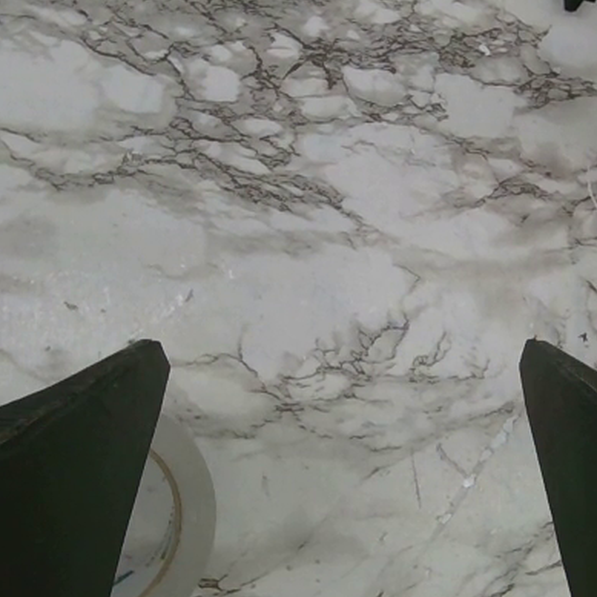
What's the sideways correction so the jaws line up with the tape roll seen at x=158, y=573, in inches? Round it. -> left: 3 inches
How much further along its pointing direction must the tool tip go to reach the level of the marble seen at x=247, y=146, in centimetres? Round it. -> roughly 19 centimetres
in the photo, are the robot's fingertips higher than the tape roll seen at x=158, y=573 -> yes
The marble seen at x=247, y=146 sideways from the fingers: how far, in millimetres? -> left: 60 millimetres
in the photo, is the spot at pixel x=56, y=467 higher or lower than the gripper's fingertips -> lower
